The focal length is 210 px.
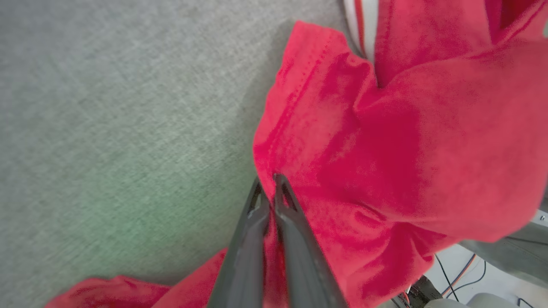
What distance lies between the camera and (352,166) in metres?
0.10

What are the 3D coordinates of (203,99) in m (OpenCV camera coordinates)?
(-0.030, -0.021, 0.091)

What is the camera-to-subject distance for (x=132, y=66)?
0.261 ft

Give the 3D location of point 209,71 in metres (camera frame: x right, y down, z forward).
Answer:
(-0.027, -0.032, 0.089)

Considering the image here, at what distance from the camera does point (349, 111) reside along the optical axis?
9.9 centimetres

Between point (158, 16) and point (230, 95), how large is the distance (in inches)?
1.55

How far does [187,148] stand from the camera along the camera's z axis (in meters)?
0.09

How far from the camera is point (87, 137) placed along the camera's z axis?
3.15 inches

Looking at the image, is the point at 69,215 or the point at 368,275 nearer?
the point at 69,215

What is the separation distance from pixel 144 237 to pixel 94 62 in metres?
0.08

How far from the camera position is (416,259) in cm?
10.8

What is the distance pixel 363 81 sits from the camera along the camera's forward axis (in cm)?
9.5

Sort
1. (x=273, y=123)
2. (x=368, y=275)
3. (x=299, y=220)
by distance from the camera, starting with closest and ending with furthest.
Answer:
(x=299, y=220) → (x=273, y=123) → (x=368, y=275)

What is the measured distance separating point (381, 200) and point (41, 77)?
0.14 metres

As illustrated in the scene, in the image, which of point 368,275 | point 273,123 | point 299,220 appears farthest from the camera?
point 368,275

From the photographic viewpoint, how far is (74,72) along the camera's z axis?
0.241ft

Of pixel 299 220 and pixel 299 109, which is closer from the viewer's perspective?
pixel 299 220

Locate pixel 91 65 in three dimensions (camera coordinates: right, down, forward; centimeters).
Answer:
(-6.7, -3.0, 7.5)

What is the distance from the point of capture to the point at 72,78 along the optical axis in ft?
0.24

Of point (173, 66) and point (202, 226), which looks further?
point (202, 226)

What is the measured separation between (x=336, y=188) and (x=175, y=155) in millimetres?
76

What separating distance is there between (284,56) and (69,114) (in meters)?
0.09
